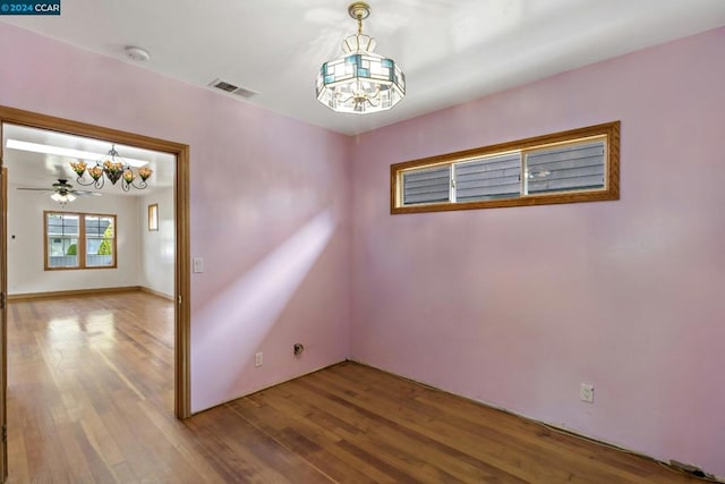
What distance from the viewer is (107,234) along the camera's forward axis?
8.96m

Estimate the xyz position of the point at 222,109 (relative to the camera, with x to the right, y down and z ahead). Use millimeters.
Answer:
(-1228, -1163, 2938)

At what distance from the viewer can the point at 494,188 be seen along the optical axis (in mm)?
2951

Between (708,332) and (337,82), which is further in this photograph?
(708,332)

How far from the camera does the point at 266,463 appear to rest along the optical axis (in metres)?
2.18

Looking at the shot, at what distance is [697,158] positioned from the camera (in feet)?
6.77

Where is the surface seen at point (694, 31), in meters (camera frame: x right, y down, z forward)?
(2.02, -1.28, 2.03)

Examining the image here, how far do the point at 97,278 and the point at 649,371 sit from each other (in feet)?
35.9

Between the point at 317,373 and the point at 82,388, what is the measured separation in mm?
2233

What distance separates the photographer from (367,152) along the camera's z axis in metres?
3.90

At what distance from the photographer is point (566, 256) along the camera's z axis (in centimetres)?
254

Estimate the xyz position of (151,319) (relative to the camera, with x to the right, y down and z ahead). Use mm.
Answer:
(-3805, 1387, 6027)

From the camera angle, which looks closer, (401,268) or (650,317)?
(650,317)

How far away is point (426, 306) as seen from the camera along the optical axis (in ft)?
11.0

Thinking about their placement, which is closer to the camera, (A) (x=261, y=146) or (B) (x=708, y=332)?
(B) (x=708, y=332)

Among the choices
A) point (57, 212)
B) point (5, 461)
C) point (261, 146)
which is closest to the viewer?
point (5, 461)

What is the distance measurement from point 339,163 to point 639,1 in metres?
2.83

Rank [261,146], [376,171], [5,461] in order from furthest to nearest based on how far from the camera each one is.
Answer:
[376,171] > [261,146] > [5,461]

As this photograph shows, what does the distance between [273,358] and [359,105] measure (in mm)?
2591

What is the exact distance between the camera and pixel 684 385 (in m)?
2.12

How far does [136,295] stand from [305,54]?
28.7 feet

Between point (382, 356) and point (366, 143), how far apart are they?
8.05ft

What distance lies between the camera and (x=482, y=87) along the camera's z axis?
2785 mm
